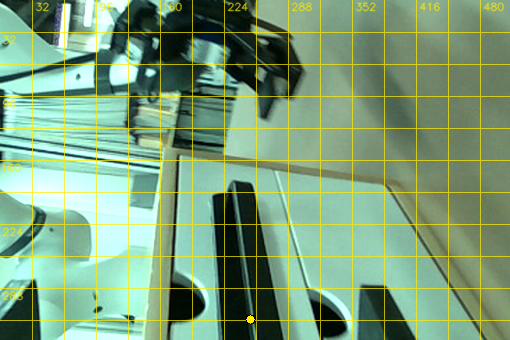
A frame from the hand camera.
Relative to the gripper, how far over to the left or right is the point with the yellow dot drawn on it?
Right by 1.6 cm
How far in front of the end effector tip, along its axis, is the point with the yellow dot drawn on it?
7.3 cm
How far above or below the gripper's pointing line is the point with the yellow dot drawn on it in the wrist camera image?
Down by 4.9 cm
